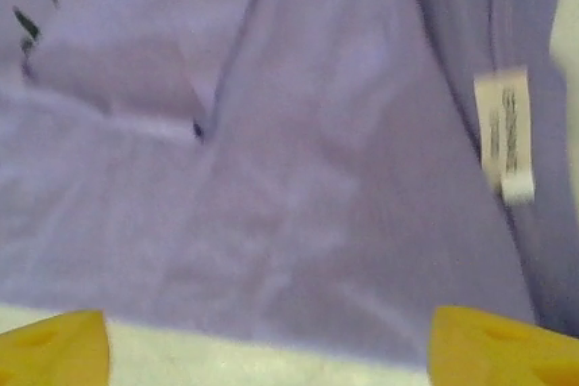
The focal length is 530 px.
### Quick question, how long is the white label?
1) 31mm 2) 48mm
2) 48mm

